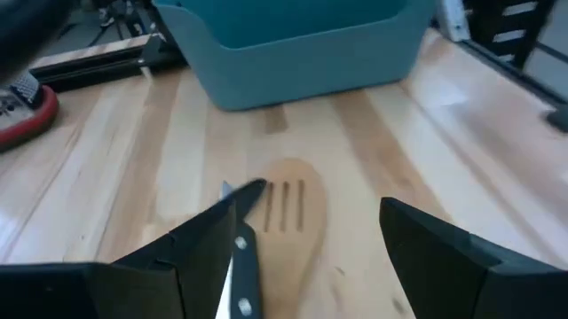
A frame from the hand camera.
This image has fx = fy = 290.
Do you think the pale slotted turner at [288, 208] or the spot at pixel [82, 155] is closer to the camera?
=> Between the spot at pixel [82, 155] and the pale slotted turner at [288, 208], the nearer to the camera turns out to be the pale slotted turner at [288, 208].
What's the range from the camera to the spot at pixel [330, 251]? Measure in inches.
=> By my estimate, the spot at pixel [330, 251] is 7.6 inches from the camera.
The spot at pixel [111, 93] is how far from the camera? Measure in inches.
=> The spot at pixel [111, 93] is at a depth of 16.3 inches.
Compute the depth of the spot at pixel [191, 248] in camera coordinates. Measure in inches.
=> Measured from the camera, the spot at pixel [191, 248] is 2.6 inches away.
